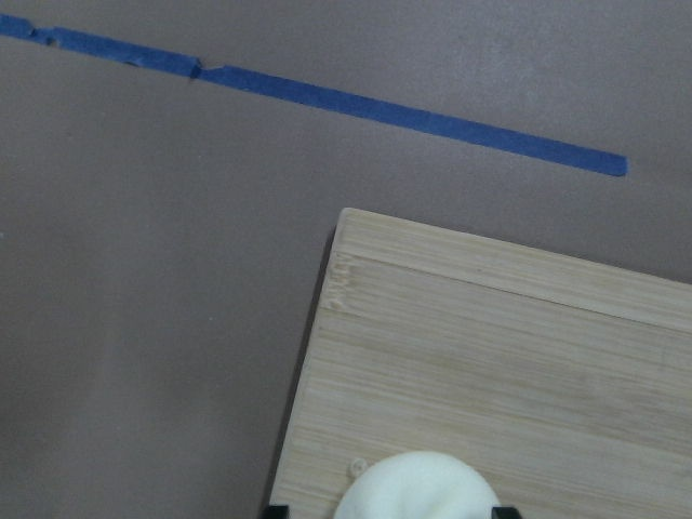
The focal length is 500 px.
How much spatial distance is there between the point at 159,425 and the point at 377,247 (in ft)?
0.376

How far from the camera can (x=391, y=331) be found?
0.194 m

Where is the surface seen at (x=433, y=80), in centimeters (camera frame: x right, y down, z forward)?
(3.9, -8.0, 22.5)

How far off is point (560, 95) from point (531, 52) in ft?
0.079

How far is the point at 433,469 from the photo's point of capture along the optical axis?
0.168 metres

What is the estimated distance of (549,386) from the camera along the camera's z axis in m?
0.192

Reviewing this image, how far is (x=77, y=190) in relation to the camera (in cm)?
21.6

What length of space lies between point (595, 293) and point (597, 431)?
53mm

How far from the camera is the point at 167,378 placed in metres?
0.206

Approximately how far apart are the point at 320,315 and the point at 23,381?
0.126m

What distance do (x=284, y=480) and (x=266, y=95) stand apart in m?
0.160

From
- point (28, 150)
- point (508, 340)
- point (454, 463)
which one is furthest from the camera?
point (28, 150)

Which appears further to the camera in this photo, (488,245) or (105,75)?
(105,75)

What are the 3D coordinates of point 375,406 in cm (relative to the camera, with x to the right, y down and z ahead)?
(1.1, 5.6, 19.0)

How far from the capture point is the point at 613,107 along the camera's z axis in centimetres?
22.6

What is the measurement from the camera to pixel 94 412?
20.4cm

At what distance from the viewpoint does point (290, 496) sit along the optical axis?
0.607ft

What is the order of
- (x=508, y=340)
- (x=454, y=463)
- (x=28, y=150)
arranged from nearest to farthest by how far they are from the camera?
(x=454, y=463), (x=508, y=340), (x=28, y=150)

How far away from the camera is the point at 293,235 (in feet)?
0.704

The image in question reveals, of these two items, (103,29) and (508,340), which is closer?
(508,340)

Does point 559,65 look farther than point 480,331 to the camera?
Yes

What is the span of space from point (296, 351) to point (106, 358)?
7.9 centimetres

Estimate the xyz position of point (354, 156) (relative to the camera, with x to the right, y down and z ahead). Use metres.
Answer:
(0.003, -0.045, 0.220)
